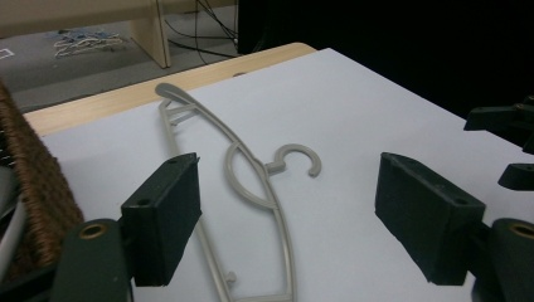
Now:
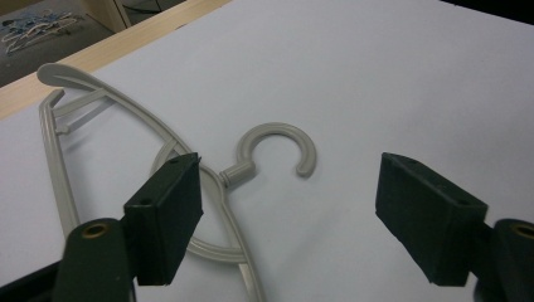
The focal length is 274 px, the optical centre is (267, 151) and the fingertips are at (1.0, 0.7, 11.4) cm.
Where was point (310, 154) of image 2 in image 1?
[317, 164]
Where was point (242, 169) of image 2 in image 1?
[278, 164]
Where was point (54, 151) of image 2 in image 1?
[167, 133]
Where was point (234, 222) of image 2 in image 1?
[272, 192]
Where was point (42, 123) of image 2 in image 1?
[161, 116]
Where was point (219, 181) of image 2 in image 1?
[265, 168]
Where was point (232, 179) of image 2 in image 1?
[271, 169]
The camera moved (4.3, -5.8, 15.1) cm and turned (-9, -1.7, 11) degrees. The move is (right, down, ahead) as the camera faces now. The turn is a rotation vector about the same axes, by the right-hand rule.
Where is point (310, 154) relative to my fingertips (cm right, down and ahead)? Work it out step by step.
Same point in image 1: (317, 164)
Lens distortion: small
Without the rotation = (317, 164) rotated by (9, 1.7, -11) degrees = (323, 110)
Parallax in y = 110 - 154 = -44 px
Pixels from centre = 110 - 151 = -41 px
Depth = (focal length · move down - pixels from centre · move ahead) / parallax = (274 · (-5.8) - (-41) · 15.1) / (-44) = (-1589.2 - (-619.1)) / (-44) = -970.1 / (-44) = 22.0 cm
Right of the camera = (x - centre x) · depth / focal length = (310 - 267) · 22.0 / 274 = 3.5 cm
Down from the camera = (y - centre y) · depth / focal length = (154 - 151) · 22.0 / 274 = 0.2 cm
Offset = (right, down, depth) - fingertips = (3.5, 0.2, 22.0) - (1.0, 0.7, 11.4) = (2.5, -0.5, 10.6) cm
Between the fingers? no
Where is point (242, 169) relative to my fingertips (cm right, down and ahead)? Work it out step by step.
Same point in image 1: (278, 164)
Lens distortion: small
Without the rotation = (278, 164) rotated by (9, 1.7, -11) degrees = (284, 118)
Parallax in y = 118 - 169 = -51 px
Pixels from centre = 118 - 151 = -33 px
Depth = (focal length · move down - pixels from centre · move ahead) / parallax = (274 · (-5.8) - (-33) · 15.1) / (-51) = (-1589.2 - (-498.3)) / (-51) = -1090.9 / (-51) = 21.4 cm
Right of the camera = (x - centre x) · depth / focal length = (242 - 267) · 21.4 / 274 = -2.0 cm
Down from the camera = (y - centre y) · depth / focal length = (169 - 151) · 21.4 / 274 = 1.4 cm
Offset = (right, down, depth) - fingertips = (-2.0, 1.4, 21.4) - (1.0, 0.7, 11.4) = (-3.0, 0.7, 10.0) cm
Between the fingers? no
